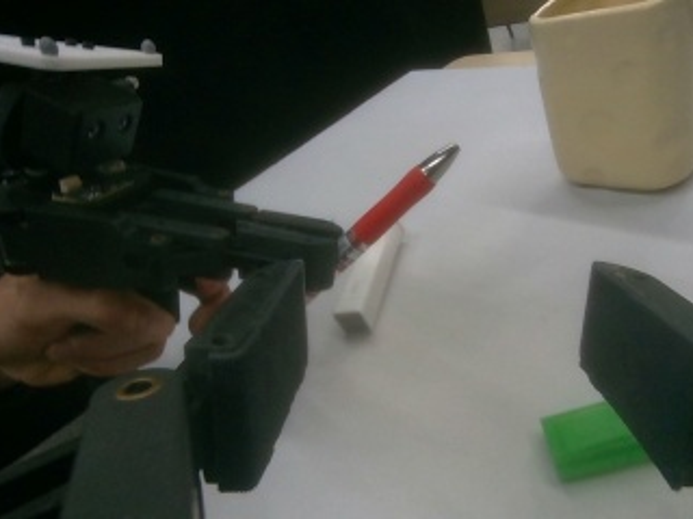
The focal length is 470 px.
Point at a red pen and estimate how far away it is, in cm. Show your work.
Location: (414, 187)
Endpoints: (341, 255), (458, 145)
Span in pixels = sqrt((458 - 341)^2 + (255 - 145)^2) = 161 px
Physical span: about 6.6 cm
Depth = focal length * physical span / span in pixels = 470 * 6.6 / 161 = 19.3 cm
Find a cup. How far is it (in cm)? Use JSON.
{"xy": [631, 52], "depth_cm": 23.2}
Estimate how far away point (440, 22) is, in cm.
140.6
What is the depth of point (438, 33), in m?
1.427
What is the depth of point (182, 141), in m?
1.048
